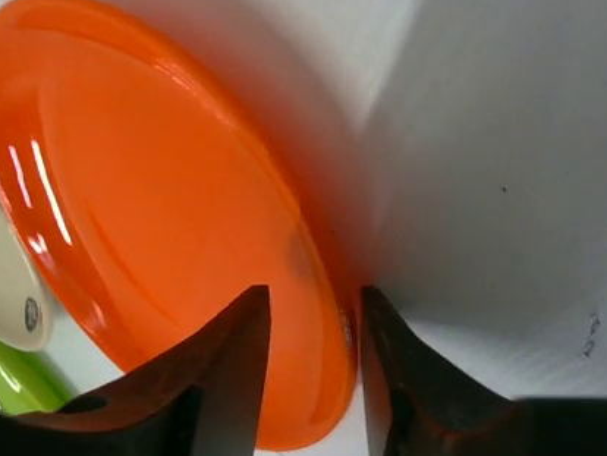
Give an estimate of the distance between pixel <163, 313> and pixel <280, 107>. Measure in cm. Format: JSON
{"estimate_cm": 10.8}

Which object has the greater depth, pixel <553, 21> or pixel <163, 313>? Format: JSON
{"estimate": "pixel <163, 313>"}

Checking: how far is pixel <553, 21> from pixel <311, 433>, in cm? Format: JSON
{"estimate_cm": 13.7}

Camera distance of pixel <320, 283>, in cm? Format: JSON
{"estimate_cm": 14.4}

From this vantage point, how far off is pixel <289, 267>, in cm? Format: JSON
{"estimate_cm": 15.4}

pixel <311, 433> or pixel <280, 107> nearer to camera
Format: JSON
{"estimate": "pixel <280, 107>"}

